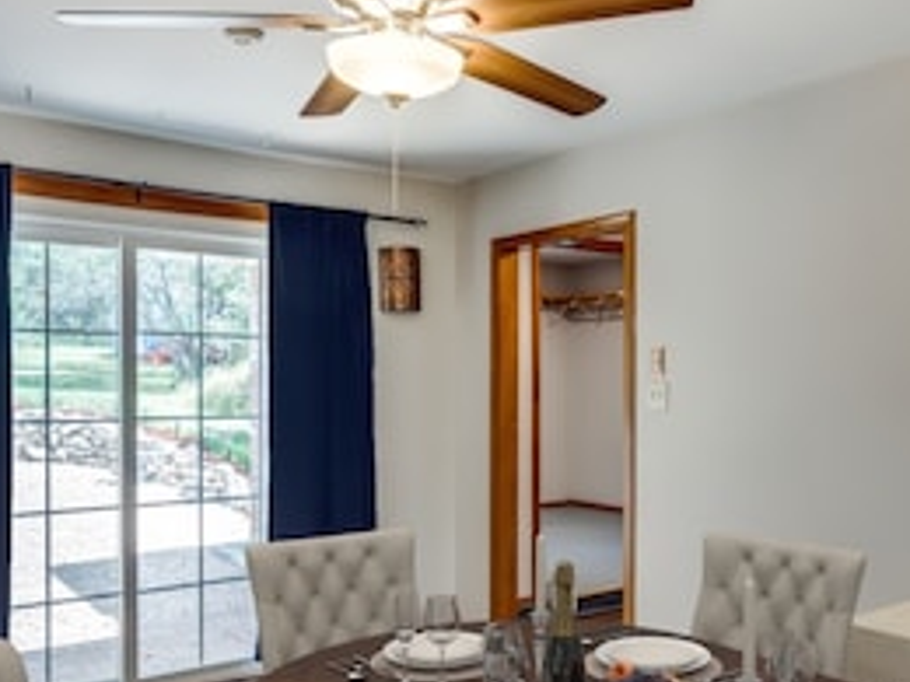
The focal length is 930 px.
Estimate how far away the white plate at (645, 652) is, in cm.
217.0
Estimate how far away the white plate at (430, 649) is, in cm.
212.1
